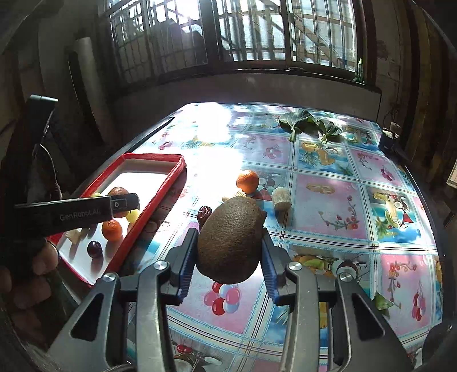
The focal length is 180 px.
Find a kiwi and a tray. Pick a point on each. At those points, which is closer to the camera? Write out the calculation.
Kiwi: at (229, 245), depth ~ 9.7 cm
Tray: at (146, 174), depth ~ 36.3 cm
Comparison: 9.7 < 36.3
Closer: kiwi
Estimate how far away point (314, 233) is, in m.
0.216
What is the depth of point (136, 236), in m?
0.226
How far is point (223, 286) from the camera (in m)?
0.180
